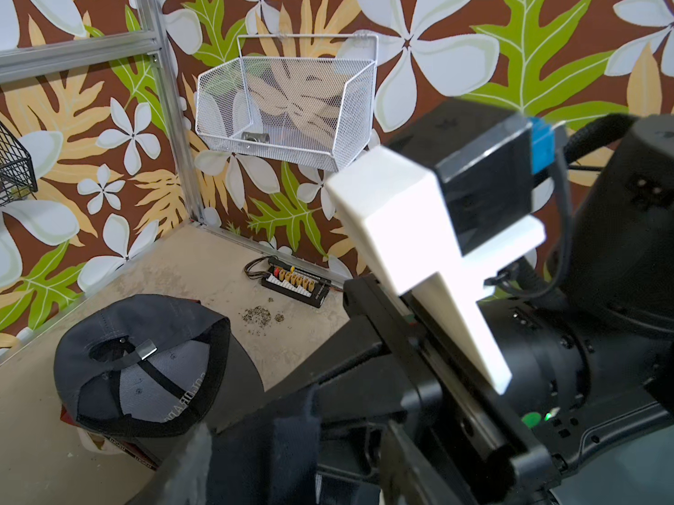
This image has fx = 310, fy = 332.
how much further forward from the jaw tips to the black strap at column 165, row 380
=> Approximately 10.6in.
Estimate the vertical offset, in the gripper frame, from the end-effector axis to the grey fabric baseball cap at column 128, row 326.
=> It's 6.0in down.
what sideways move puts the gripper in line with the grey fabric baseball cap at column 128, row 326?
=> From here, 8.5in to the left.
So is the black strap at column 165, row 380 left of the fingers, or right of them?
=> Left, no doubt.
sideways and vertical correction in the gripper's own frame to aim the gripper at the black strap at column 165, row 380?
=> Move the gripper 7.6in to the left and 9.9in down.
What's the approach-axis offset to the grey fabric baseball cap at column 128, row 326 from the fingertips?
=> It's 10.2in.
